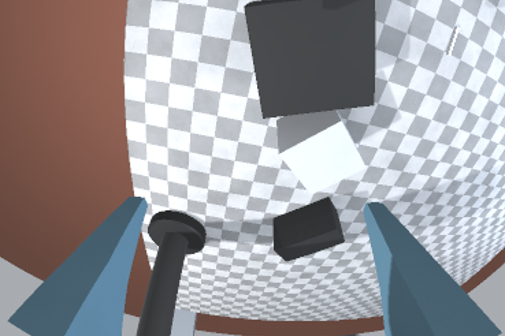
Operator: Is the box at [314, 52] to your left, gripper-wise?
Robot: no
Operator: How far should the hand move laterally to line up with the block at [318, 149] in centimeters?
Robot: 4.7 cm right
Operator: Determine the axial distance between the fingertips and the box at [314, 52]. (Unit: centimeters)
Robot: 10.6 cm
Operator: how far ahead along the gripper direction is the block at [307, 230]
(Unit: centimeters)
Robot: 12.0 cm
Operator: How much reach is still needed along the approach axis to get level with the driver bit at [452, 40] in centimeters?
Robot: 16.1 cm
Operator: how much further does the gripper need to advance to be level with the block at [318, 149]
(Unit: centimeters)
Robot: 10.4 cm
Operator: Approach-axis distance from fingertips to point [433, 52], please. (Unit: centimeters)
Robot: 16.4 cm
Operator: From where this photo was taken, how far away is point [170, 152] in centimeters?
Robot: 28.6 cm
